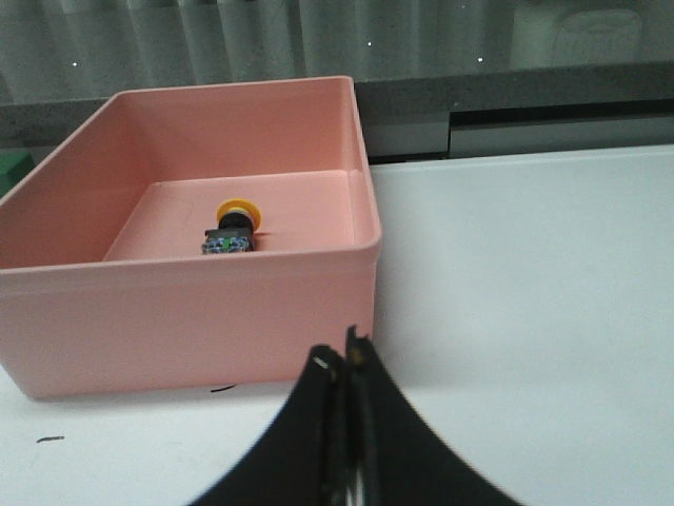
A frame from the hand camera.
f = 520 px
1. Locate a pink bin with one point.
(190,307)
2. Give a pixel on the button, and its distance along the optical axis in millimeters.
(231,227), 431 mm
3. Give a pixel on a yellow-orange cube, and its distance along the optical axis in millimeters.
I can't spot any yellow-orange cube.
